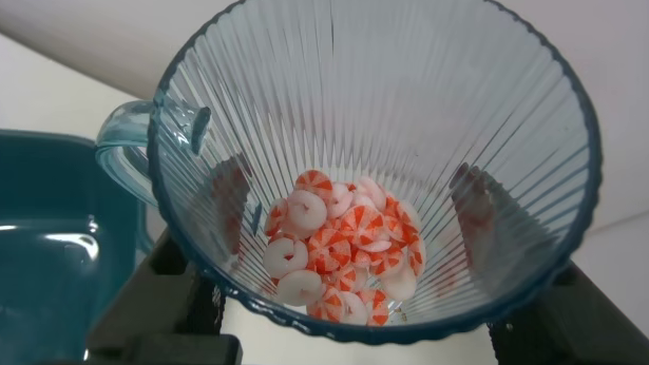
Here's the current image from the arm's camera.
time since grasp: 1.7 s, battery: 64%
Query: Find the depth of the teal dish at 37,248.
Result: Around 27.8 cm
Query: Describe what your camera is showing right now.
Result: A ribbed clear cup with a bluish rim and a handle is held between dark gripper fingers, with small red-and-white pieces visible at its bottom and a teal container off to the left.
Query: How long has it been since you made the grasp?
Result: 1.7 seconds
Query: Find the depth of point 297,354.
Result: Around 29.8 cm
Query: What's the depth to point 6,210?
Result: Around 27.6 cm
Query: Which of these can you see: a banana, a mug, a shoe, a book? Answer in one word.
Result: Mug
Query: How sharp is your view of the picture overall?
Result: The image is somewhat soft, but the main shapes are easy to make out.
Query: Does point 141,22 fall at a range of less than 30 cm from the camera?
Result: No
